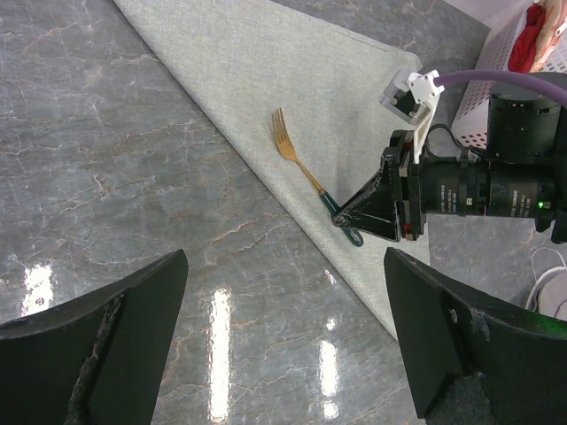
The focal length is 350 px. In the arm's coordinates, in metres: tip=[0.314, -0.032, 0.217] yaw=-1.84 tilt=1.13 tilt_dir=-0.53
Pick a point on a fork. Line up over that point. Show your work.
Fork: pixel (284, 145)
Spot straight below the gripper: (183, 268)
Error right in the picture ≈ 0.104 m
Error up in the picture ≈ 0.138 m
Picture right, in the arm's axes = (cos(yaw), sin(yaw)) = (cos(-1.84), sin(-1.84)) = (-0.266, -0.964)
Picture up, in the arm's axes = (-sin(yaw), cos(yaw)) = (0.964, -0.266)
Move = error right × picture right + error up × picture up = 0.104 × (-0.266, -0.964) + 0.138 × (0.964, -0.266) = (0.105, -0.137) m
New position = tip + move = (0.314, -0.032) + (0.105, -0.137) = (0.419, -0.169) m
Length of the move = √(0.105² + (-0.137)²) = 0.173 m
Lined up before the move (within 0.02 m)? 0.173 ≥ 0.02, so no
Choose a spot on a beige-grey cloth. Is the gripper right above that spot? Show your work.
Beige-grey cloth: pixel (249, 57)
Spot straight below the gripper: (183, 268)
Error right in the picture ≈ 0.060 m
Error up in the picture ≈ 0.234 m
Picture right, in the arm's axes = (cos(yaw), sin(yaw)) = (cos(-1.84), sin(-1.84)) = (-0.266, -0.964)
Picture up, in the arm's axes = (-sin(yaw), cos(yaw)) = (0.964, -0.266)
Move = error right × picture right + error up × picture up = 0.060 × (-0.266, -0.964) + 0.234 × (0.964, -0.266) = (0.210, -0.120) m
New position = tip + move = (0.314, -0.032) + (0.210, -0.120) = (0.524, -0.152) m
Length of the move = √(0.210² + (-0.120)²) = 0.242 m
Lined up (within 0.02 m)? 0.242 ≥ 0.02, so no
